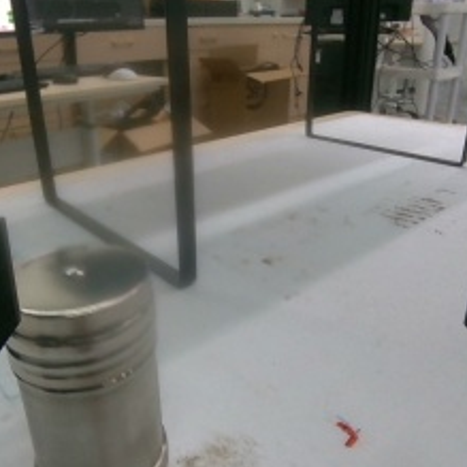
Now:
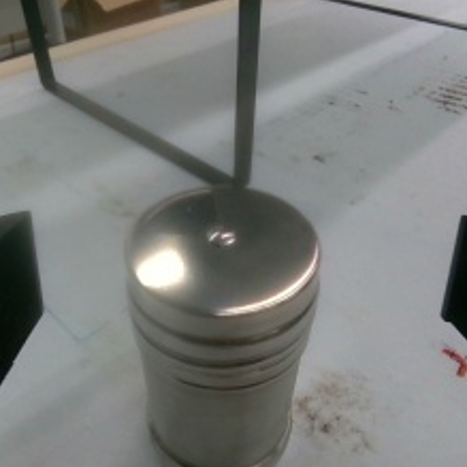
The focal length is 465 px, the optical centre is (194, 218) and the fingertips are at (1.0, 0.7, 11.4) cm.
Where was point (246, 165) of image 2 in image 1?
[191, 259]
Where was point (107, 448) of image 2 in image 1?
out of view
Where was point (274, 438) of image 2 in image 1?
[141, 460]
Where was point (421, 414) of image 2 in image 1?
out of view
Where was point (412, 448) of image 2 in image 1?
out of view
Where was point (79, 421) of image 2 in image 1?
out of view
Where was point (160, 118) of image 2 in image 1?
[136, 226]
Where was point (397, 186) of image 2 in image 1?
[332, 285]
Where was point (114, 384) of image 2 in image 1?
[22, 438]
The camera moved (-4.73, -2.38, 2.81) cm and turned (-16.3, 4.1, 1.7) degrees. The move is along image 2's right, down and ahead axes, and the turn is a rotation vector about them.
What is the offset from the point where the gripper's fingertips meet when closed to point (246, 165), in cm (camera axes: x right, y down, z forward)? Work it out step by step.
Match in image 1: (191, 259)
Lens distortion: small
With the camera's turn undone = (191, 259) rotated by (16.3, -4.1, -1.7) degrees = (156, 126)
Parallax in x = 156 − 246 = -90 px
Pixels from centre = 156 − 194 = -38 px
Depth = (focal length × move right − pixels from centre × move ahead) ÷ parallax = (465 × (-4.73) − (-38) × 2.81) ÷ (-90) = (-2199.45 − (-106.78)) ÷ (-90) = -2092.67 ÷ (-90) = 23.3 cm
Right of the camera = (x − centre x) × depth ÷ focal length = (246 − 194) × 23.3 ÷ 465 = 2.6 cm
Down from the camera = (y − centre y) × depth ÷ focal length = (165 − 218) × 23.3 ÷ 465 = -2.7 cm
From the fingertips = (right, down, depth) − fingertips = (2.6, -2.7, 23.3) − (1.0, 0.7, 11.4) = (1.6, -3.4, 11.9) cm
Between the fingers? no
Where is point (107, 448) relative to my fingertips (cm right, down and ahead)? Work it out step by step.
Match in image 1: out of view, so can't triangulate
Depth by eye ≈ 14.2 cm
Right of the camera = (x − centre x) × depth ÷ focal length = (107 − 194) × 14.2 ÷ 465 = -2.7 cm
Down from the camera = (y − centre y) × depth ÷ focal length = (448 − 218) × 14.2 ÷ 465 = 7.0 cm
From the fingertips = (right, down, depth) − fingertips = (-2.7, 7.0, 14.2) − (1.0, 0.7, 11.4) = (-3.7, 6.3, 2.8) cm
Between the fingers? no
